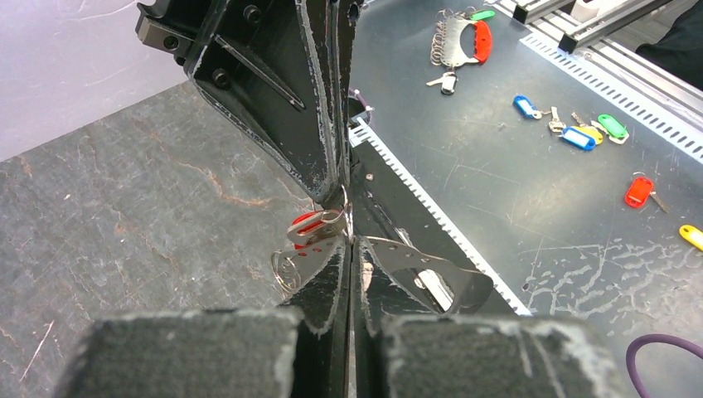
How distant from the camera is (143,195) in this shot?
54.3 centimetres

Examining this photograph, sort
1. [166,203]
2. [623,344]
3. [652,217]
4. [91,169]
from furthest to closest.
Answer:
[91,169], [166,203], [652,217], [623,344]

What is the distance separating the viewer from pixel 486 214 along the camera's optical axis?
18.63 inches

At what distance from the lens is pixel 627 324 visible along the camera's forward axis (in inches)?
15.34

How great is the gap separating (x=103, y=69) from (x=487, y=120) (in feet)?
2.178

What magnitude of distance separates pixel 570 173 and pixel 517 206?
0.317 ft

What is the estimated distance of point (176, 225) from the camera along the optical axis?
510mm

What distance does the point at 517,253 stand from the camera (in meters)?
0.442

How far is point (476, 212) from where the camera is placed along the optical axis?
47.7 cm

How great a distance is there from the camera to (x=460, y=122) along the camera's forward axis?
0.560 metres

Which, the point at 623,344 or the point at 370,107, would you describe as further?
the point at 370,107

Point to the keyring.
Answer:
(431, 267)

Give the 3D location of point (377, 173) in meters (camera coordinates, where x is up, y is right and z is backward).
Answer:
(0.038, 0.030, -0.522)

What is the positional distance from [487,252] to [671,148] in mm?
319

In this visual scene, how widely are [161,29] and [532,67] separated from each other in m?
0.622

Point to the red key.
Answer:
(309, 227)

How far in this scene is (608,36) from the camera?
63.8 centimetres

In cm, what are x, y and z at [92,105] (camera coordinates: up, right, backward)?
(17.5, -49.0, -65.7)

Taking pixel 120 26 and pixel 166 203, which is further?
pixel 120 26
